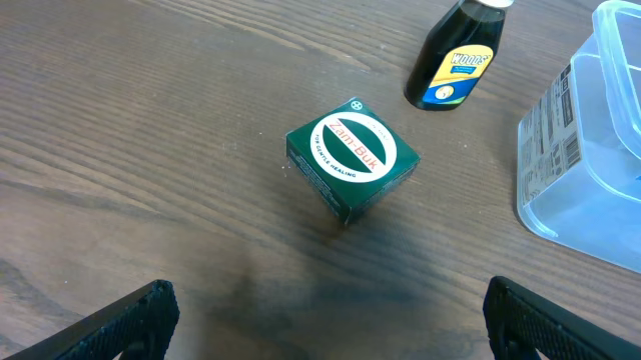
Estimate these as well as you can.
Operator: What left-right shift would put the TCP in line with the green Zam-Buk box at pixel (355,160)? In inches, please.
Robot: 0.8 to the right
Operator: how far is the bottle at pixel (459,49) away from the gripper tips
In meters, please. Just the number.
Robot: 0.200
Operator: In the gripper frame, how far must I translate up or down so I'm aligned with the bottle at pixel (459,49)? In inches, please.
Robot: 2.2 up
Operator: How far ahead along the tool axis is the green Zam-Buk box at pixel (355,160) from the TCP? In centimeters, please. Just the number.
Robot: 11.8
